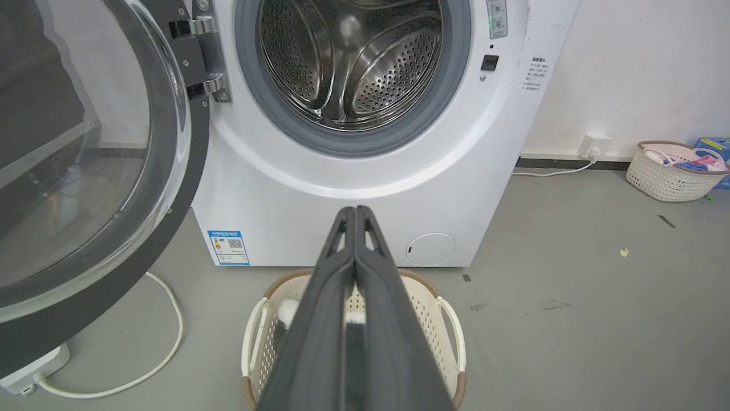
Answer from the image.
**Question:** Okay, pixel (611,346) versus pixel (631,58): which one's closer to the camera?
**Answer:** pixel (611,346)

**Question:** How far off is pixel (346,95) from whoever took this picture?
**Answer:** roughly 771 millimeters

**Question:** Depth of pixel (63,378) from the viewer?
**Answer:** roughly 460 millimeters

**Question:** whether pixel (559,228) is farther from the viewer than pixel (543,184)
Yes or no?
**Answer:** no

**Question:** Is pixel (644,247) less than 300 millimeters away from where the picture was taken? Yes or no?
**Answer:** no

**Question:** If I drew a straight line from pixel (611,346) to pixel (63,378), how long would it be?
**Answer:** roughly 1057 millimeters

